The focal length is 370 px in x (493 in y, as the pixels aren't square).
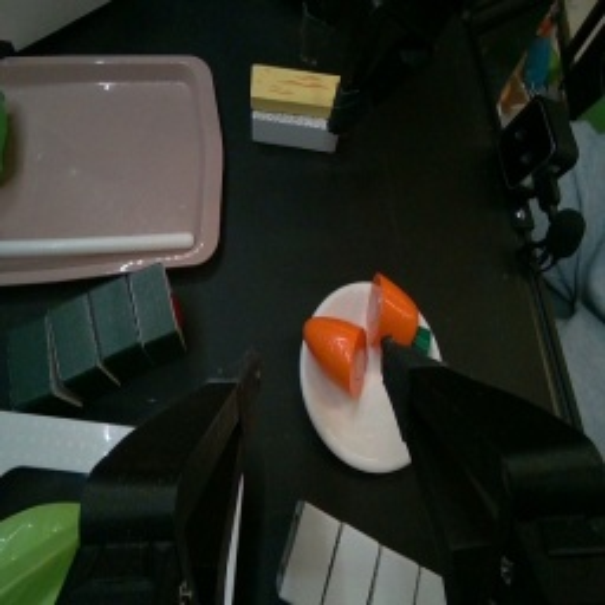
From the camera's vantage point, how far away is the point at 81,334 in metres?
0.223

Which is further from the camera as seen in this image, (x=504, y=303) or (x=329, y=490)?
(x=504, y=303)

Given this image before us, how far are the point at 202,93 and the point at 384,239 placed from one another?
0.616 ft

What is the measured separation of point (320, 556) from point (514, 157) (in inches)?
12.30

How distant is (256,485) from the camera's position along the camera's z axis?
249mm

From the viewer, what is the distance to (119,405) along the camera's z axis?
252 millimetres

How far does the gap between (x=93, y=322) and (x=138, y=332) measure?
1.09 inches

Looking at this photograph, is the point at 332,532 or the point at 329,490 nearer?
the point at 332,532

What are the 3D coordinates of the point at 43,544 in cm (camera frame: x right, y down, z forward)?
(-11.7, 8.1, 16.5)

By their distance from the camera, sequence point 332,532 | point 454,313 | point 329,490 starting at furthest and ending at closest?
point 454,313 > point 329,490 > point 332,532

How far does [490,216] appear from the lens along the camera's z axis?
342 millimetres

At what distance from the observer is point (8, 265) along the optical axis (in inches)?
10.31

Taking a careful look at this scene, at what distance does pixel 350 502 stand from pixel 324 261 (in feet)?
0.459

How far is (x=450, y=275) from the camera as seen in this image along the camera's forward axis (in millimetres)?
319

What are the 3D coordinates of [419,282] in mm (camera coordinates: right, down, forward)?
(98, -14, 313)

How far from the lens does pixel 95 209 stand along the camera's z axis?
11.28 inches

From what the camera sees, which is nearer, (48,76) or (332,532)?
(332,532)

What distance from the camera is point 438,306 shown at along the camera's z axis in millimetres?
309

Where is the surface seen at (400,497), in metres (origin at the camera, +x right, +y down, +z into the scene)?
(0.068, 0.102, 0.261)

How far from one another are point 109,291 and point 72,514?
100mm

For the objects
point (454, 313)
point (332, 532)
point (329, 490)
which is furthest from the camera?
point (454, 313)

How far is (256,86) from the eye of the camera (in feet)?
1.000
